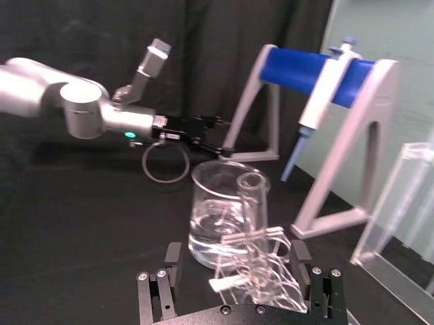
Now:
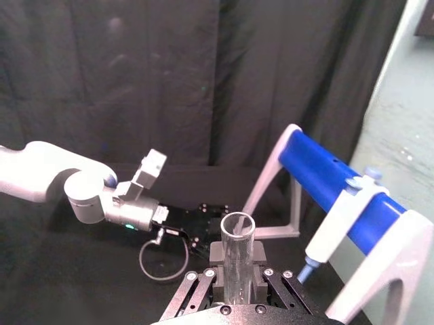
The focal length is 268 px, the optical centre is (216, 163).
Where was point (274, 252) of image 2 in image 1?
[260, 169]
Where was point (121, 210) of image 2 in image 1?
[121, 117]
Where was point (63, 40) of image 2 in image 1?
out of view
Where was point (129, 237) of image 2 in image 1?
[122, 164]
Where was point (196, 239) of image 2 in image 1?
[198, 138]
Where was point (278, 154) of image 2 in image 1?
[258, 72]
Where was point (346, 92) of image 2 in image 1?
[302, 41]
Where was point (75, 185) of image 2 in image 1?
[73, 91]
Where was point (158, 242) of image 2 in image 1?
[161, 144]
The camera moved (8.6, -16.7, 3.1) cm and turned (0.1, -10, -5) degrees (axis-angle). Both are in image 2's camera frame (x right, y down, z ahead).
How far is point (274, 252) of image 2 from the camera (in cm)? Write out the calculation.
In image 1: (260, 169)
Lens distortion: small
With the camera's turn undone = (260, 169) rotated by (-0.1, 10, 5) degrees = (309, 176)
Parallax in y = 176 - 252 = -76 px
Pixels from centre = 176 - 163 = 13 px
Depth = (focal length * move down - pixels from centre * move ahead) / parallax = (268 * (-16.7) - 13 * 3.1) / (-76) = (-4475.6 - 40.3) / (-76) = -4515.9 / (-76) = 59.4 cm
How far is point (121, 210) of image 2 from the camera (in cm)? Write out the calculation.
In image 1: (121, 117)
Lens distortion: small
With the camera's turn undone = (121, 117) rotated by (-0.1, 10, 5) degrees = (175, 114)
Parallax in y = 114 - 210 = -96 px
Pixels from centre = 114 - 163 = -49 px
Depth = (focal length * move down - pixels from centre * move ahead) / parallax = (268 * (-16.7) - (-49) * 3.1) / (-96) = (-4475.6 - (-151.9)) / (-96) = -4323.7 / (-96) = 45.0 cm
